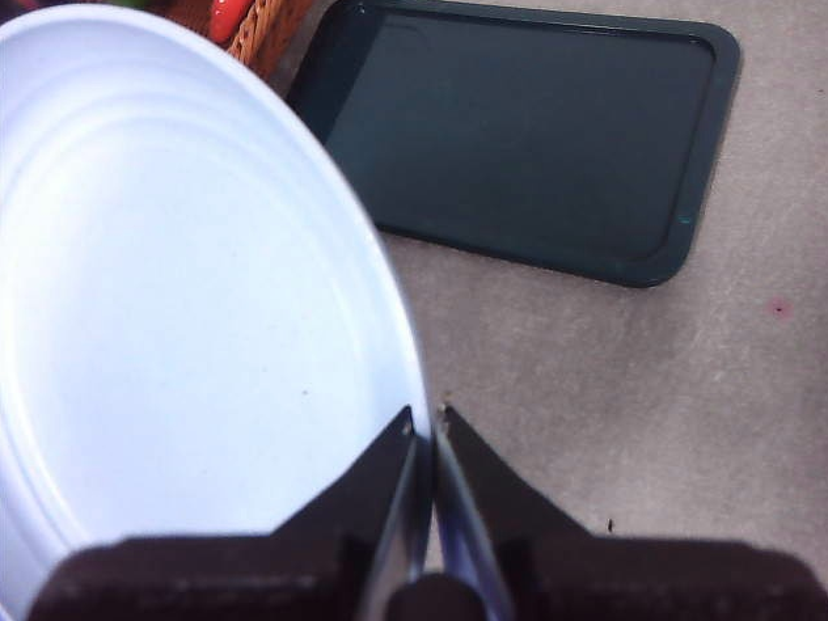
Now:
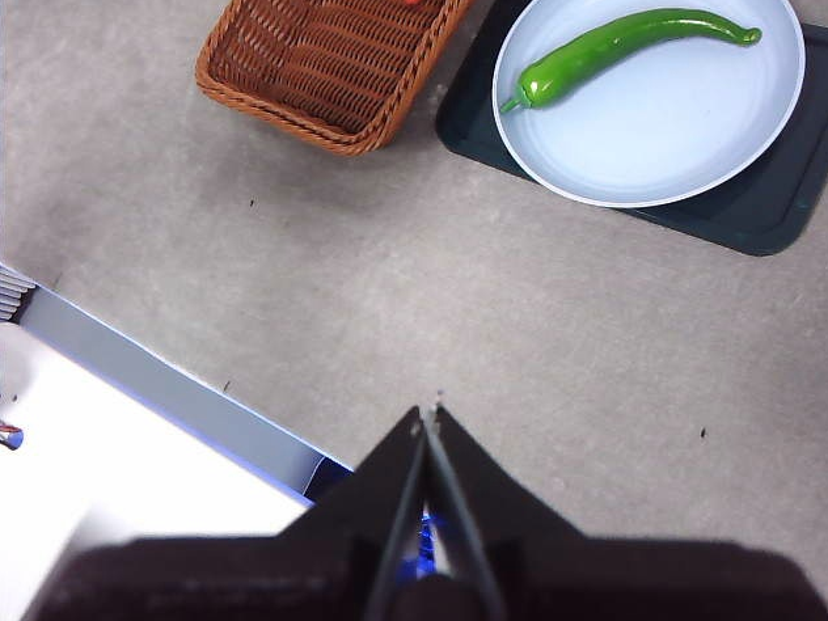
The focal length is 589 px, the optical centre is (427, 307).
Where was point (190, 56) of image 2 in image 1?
out of view
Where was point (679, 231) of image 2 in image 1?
[547, 268]
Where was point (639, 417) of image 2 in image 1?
hidden
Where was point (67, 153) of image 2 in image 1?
out of view
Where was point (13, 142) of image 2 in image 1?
out of view
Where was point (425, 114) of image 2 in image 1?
hidden
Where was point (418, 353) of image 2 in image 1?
hidden
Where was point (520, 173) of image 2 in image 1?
hidden
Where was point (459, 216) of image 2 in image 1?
hidden
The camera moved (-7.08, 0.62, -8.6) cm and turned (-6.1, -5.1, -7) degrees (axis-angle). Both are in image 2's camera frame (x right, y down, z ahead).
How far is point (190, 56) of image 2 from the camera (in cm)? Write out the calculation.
Match in image 1: out of view, so can't triangulate
Estimated depth ≈ 57.2 cm
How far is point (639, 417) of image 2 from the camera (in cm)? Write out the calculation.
Match in image 1: hidden, so can't triangulate
Estimated depth ≈ 37.6 cm
